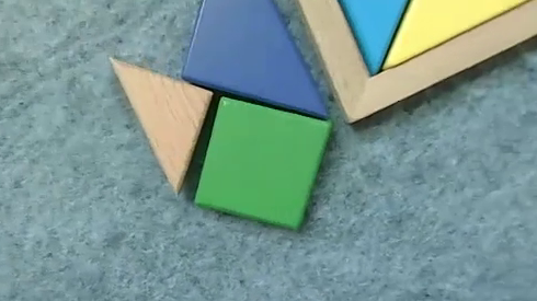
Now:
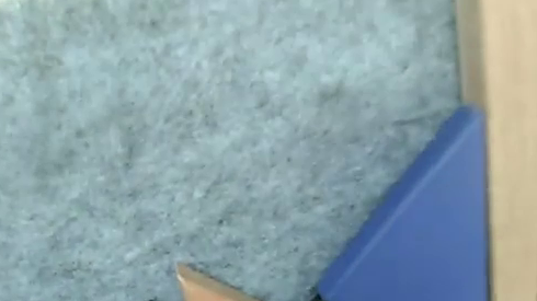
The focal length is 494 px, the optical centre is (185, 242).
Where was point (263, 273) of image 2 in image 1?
[146, 41]
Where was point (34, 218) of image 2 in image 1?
out of view
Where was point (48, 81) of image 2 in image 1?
out of view
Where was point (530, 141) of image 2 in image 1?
out of view
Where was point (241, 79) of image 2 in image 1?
out of view
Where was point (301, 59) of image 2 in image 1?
out of view
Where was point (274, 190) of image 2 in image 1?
out of view
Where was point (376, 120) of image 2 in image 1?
out of view
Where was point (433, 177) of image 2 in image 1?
out of view
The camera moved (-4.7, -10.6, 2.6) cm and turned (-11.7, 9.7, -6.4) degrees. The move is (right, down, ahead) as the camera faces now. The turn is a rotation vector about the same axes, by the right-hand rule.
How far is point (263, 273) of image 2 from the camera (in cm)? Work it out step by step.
Same point in image 1: (146, 41)
Lens distortion: small
Corrected for the turn = (146, 41) rotated by (11.7, -9.7, 6.4) degrees = (82, -106)
Disparity in y = -106 - 273 = -379 px
Pixels from centre = -106 - 242 = -348 px
Depth = (focal length * move down - pixels from centre * move ahead) / disparity = (494 * (-10.6) - (-348) * 2.6) / (-379) = (-5236.4 - (-904.8)) / (-379) = -4331.6 / (-379) = 11.4 cm
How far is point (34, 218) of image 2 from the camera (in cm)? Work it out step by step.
Same point in image 1: out of view, so can't triangulate
Depth ≈ 10.9 cm
